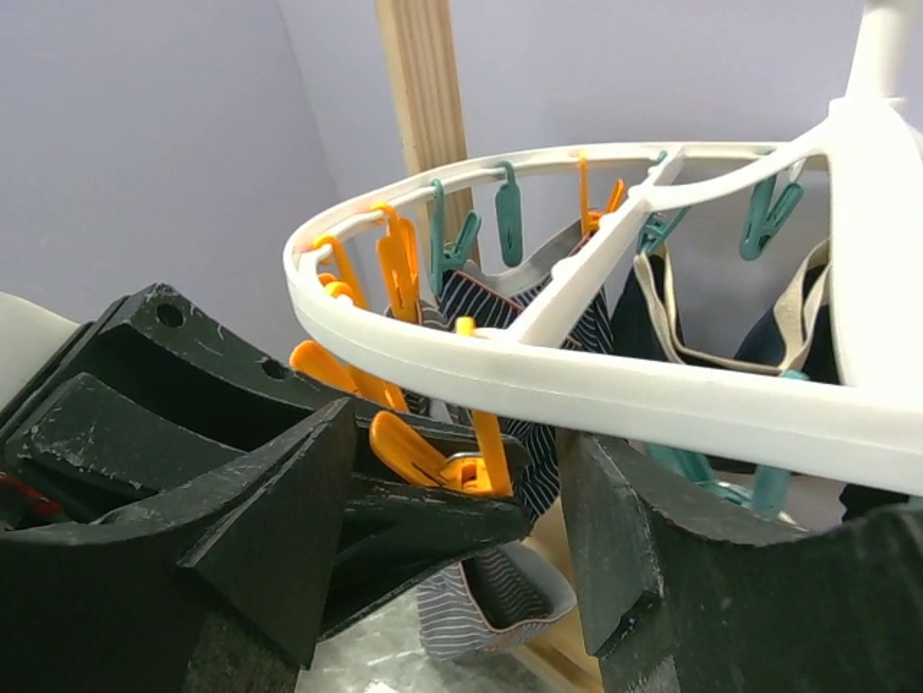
Q: How far must the arm move sideways so the gripper is aligned with the underwear at 483,614?
A: 1.2 cm right
Q: Is an orange clip visible? Return a boolean.
A: True
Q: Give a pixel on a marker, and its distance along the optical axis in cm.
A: No marker visible
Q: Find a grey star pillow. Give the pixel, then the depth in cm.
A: Not in this picture
